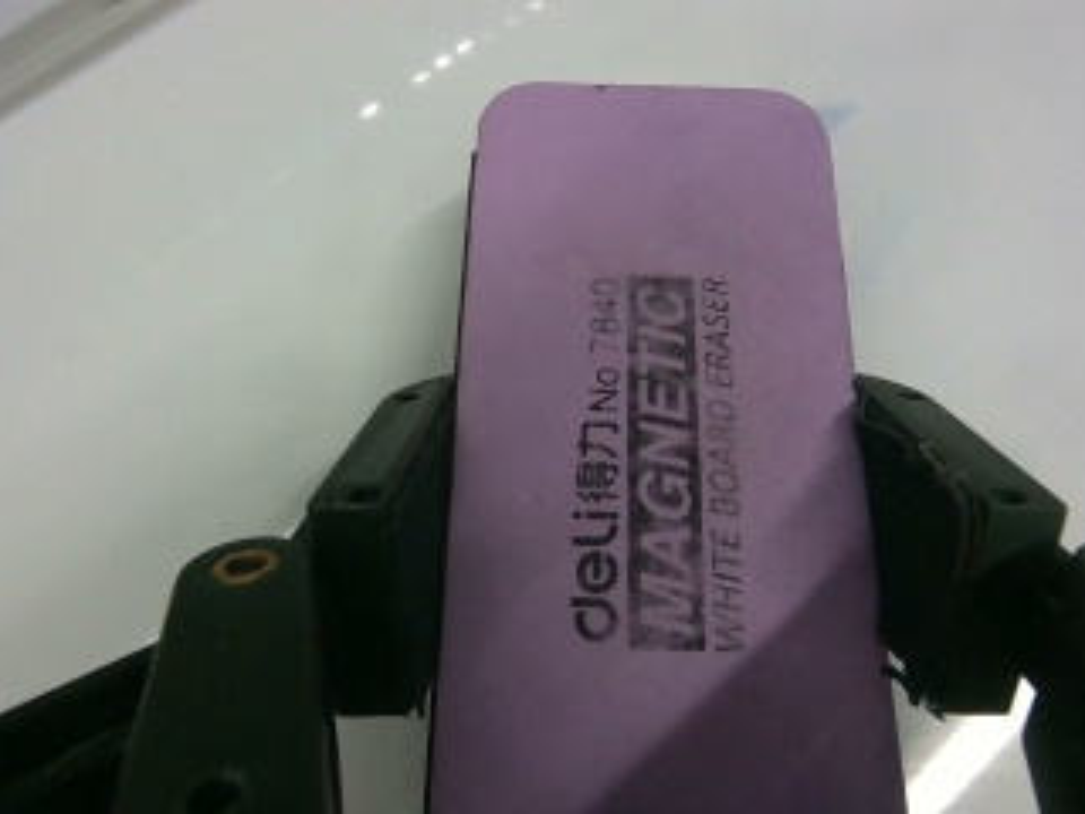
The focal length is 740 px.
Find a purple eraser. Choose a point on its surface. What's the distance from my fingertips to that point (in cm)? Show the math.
Where the fingertips would meet: pixel (642, 456), depth: about 11.4 cm
Purple eraser: pixel (662, 652), depth: about 7.6 cm
Forward = object depth - fingertip depth = 7.6 - 11.4 = -3.8 cm
Right of the fingertips: about -0.1 cm
Down from the fingertips: about 1.8 cm
Straight-line distance = sqrt(forward^2 + right^2 + down^2) = sqrt((-3.8)^2 + (-0.1)^2 + 1.8^2) = 4.2 cm
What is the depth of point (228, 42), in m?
0.15
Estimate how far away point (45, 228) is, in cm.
13.9
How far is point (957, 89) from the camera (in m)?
0.14
